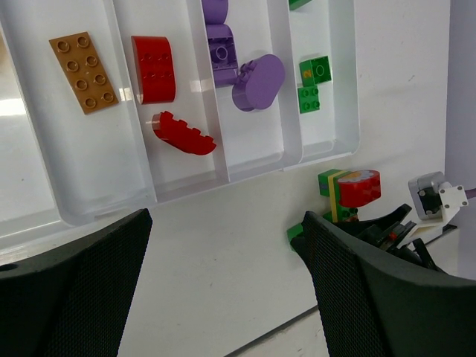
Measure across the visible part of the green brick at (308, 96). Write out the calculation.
Real size: about 3.0 cm
Edges: (307, 87), (310, 111)
Apparent size = sqrt((310 - 307)^2 + (111 - 87)^2) = 24 px
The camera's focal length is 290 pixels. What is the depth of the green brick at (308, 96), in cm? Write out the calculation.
Distance from the camera = focal length * real size / apparent size = 290 * 3.0 / 24 = 36.2 cm
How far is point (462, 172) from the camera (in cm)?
60.6
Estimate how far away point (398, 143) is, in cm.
50.5
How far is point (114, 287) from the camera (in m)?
0.108
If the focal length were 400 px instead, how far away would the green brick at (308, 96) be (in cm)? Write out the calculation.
Distance from the camera = focal length * real size / apparent size = 400 * 3.0 / 24 = 50.0 cm
